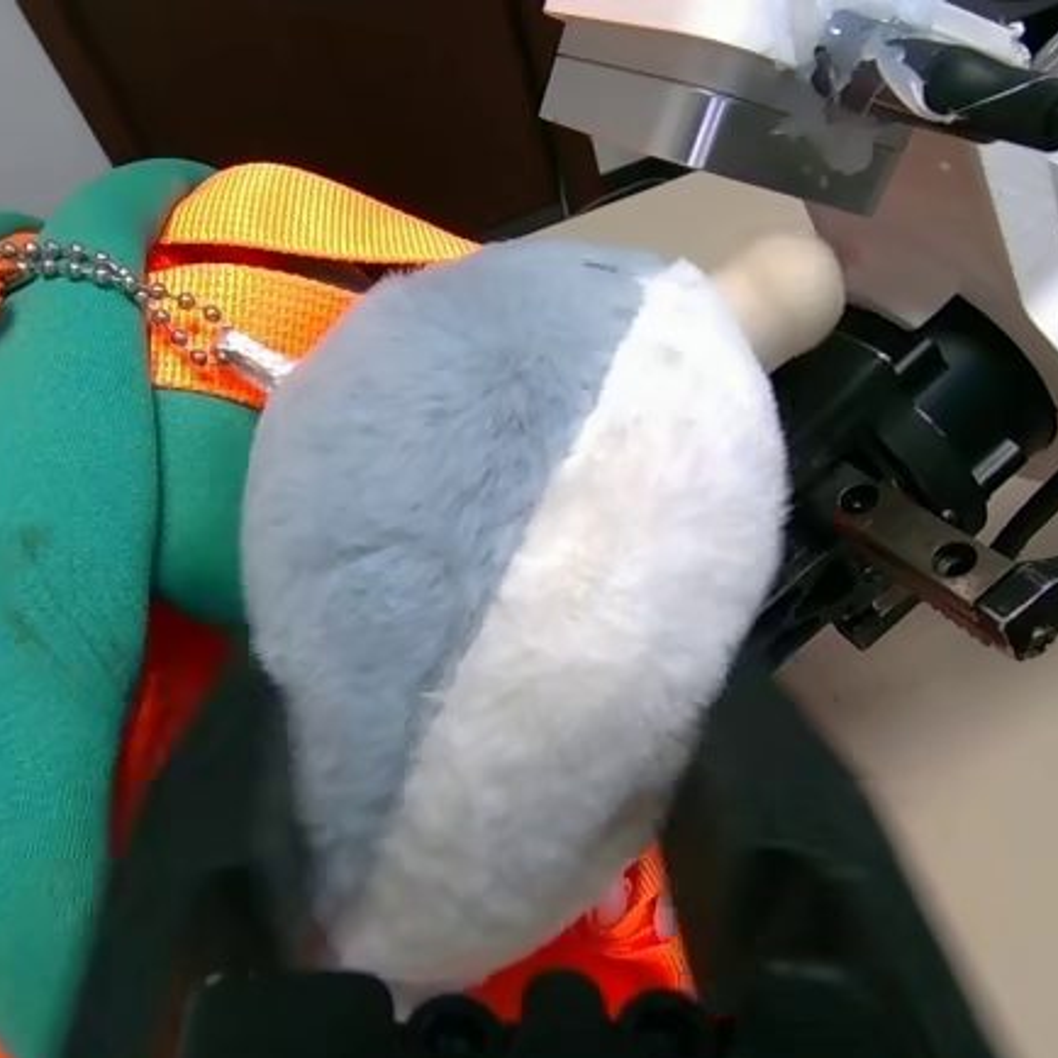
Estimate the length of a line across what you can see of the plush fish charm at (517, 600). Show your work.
True size ~ 5.1 cm
Opposite edges: (242, 532), (734, 655)
Size in pixels = sqrt((734 - 242)**2 + (655 - 532)**2) = 507 px
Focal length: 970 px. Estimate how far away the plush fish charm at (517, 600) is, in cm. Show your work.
Distance from the camera = focal length * true size / size in pixels = 970 * 5.1 / 507 = 9.8 cm
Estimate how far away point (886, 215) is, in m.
0.151
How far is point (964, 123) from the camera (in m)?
0.109
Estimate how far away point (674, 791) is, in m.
0.097
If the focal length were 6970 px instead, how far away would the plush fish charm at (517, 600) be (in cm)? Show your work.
Distance from the camera = focal length * true size / size in pixels = 6970 * 5.1 / 507 = 70.1 cm
